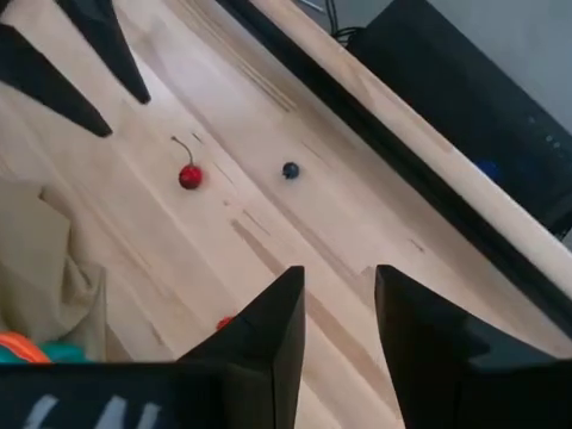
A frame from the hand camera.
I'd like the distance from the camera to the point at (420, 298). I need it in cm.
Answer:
8.0
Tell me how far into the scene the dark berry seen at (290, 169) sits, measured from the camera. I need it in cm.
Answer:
34.1
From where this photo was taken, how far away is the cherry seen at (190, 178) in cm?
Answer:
37.4
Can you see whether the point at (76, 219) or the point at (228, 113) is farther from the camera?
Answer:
point at (76, 219)
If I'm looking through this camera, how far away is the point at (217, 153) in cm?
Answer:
37.7
